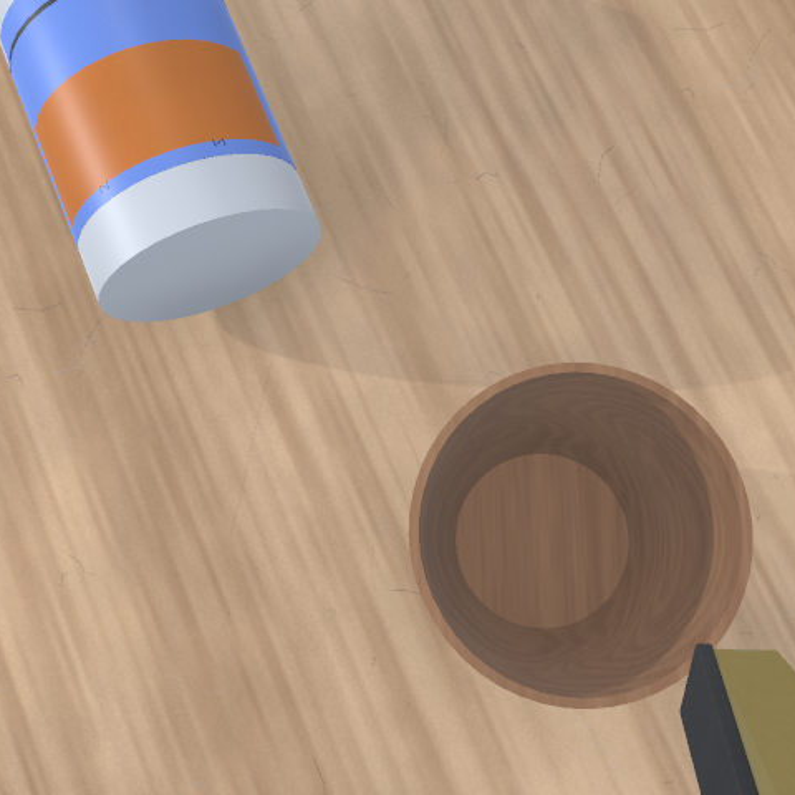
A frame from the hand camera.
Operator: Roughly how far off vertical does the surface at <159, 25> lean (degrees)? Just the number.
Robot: 65
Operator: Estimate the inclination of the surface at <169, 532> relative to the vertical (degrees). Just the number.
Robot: 90
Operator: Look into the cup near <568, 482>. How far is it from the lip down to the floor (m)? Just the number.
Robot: 0.07
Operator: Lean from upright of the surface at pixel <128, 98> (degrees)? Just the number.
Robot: 90
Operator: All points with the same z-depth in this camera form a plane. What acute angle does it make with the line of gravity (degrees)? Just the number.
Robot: 80
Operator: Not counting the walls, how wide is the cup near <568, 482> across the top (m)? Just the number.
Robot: 0.06
